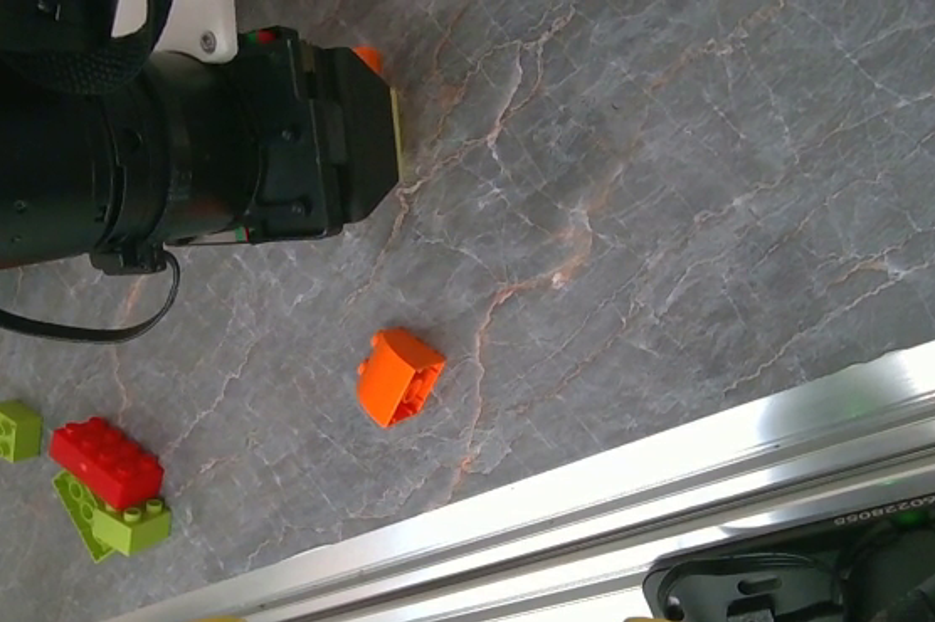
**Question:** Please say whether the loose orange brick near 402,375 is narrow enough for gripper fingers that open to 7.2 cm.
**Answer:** Yes.

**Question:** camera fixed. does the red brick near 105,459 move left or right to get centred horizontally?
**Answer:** Right.

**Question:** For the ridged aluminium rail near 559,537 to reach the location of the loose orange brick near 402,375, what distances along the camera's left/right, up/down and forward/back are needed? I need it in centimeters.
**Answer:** Left: 7.0 cm, up: 7.3 cm and back: 1.7 cm.

